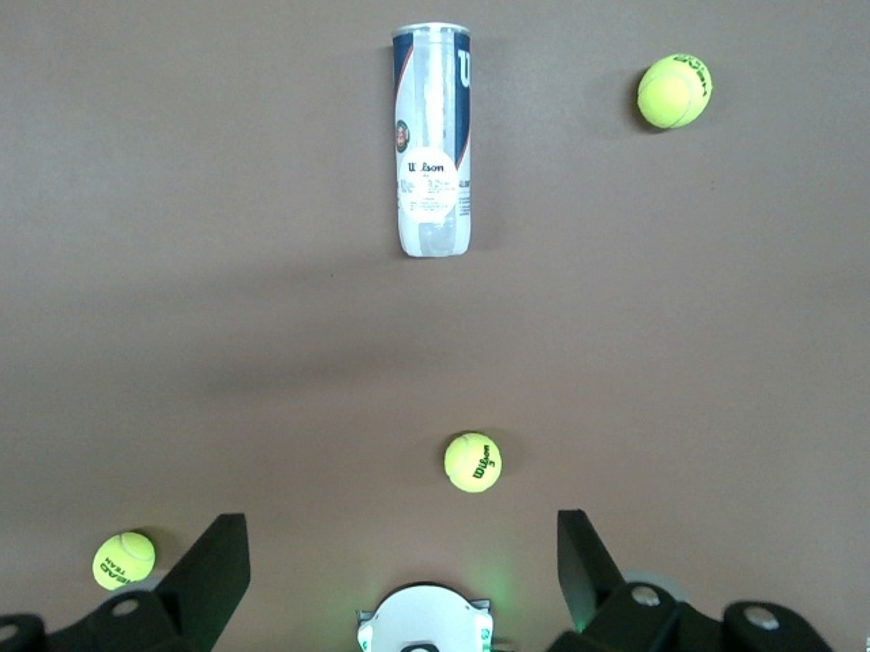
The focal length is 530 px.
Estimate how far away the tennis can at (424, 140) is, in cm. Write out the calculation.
Real size ≈ 7.2 cm
Opposite edges: (394, 140), (469, 140)
Size in the image = 469 - 394 = 75 px
Depth = focal length * real size / size in the image = 530 * 7.2 / 75 = 50.9 cm
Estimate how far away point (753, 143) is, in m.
0.565
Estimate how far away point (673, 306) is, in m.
0.618
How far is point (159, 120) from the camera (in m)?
0.547
